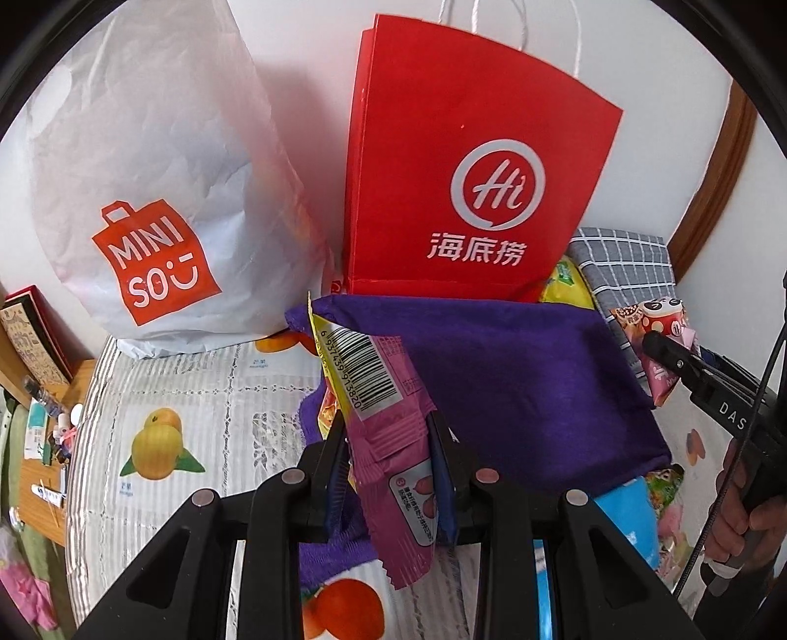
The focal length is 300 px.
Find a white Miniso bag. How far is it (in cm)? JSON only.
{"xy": [170, 216], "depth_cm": 13.9}
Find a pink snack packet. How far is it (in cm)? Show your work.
Position in the image: (383, 399)
Opposite edges: (350, 446), (426, 425)
Size in the image = √((426 − 350)² + (446 − 425)²) = 79 px
Physical size ≈ 2.6 cm
Distance = focal length × physical size / size in the image = 300 × 2.6 / 79 = 9.9 cm
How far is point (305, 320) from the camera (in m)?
0.25
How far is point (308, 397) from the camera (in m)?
0.21
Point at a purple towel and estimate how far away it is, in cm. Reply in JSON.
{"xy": [536, 385], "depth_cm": 27.3}
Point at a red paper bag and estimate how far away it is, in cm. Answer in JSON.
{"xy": [479, 149], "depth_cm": 18.0}
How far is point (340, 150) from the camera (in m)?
0.26
